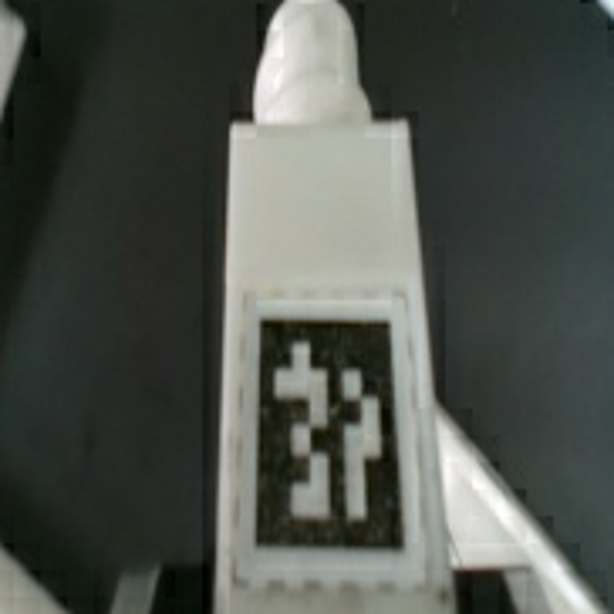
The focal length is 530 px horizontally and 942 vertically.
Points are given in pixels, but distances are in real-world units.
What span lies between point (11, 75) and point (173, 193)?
0.294ft

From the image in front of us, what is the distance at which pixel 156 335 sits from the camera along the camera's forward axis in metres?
0.286

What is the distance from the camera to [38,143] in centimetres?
27.7

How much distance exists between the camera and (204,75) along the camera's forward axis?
0.905 ft

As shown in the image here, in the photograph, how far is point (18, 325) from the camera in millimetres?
285

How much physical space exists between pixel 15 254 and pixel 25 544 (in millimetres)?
92

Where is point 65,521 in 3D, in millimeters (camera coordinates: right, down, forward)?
(-135, 67, 293)

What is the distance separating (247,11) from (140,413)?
0.134 meters

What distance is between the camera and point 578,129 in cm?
27.9

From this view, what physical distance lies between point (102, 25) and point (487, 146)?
20.1 cm

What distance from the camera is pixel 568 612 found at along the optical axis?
28.2cm

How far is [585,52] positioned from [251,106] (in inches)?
6.69

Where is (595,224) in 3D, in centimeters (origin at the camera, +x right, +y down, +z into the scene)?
(14.9, -2.4, 28.3)

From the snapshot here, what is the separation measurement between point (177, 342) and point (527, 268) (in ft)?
0.615

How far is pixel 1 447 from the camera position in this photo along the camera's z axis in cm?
29.0

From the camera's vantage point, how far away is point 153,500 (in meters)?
0.292

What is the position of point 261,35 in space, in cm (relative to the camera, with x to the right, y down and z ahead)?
(-2.3, -7.8, 27.4)

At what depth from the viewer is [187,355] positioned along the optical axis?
287 millimetres
